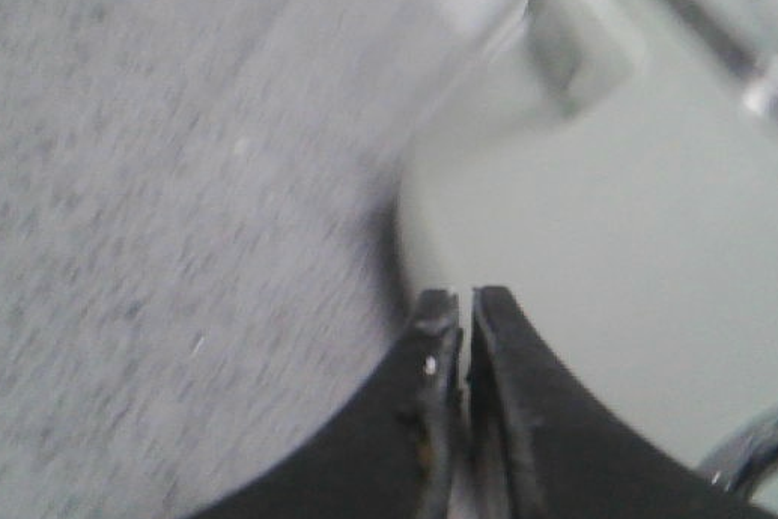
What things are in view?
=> Dark gripper fingers, a pale smooth object, a speckled grey surface
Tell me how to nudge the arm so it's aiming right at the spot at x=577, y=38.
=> 3.5 cm right, then 3.1 cm up
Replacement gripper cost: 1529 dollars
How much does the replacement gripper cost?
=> 1529 dollars
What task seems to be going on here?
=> A dark gripper seems to be reaching toward a pale object on a speckled grey surface.
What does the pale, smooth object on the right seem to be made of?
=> It looks like it is made of smooth plastic or painted metal.
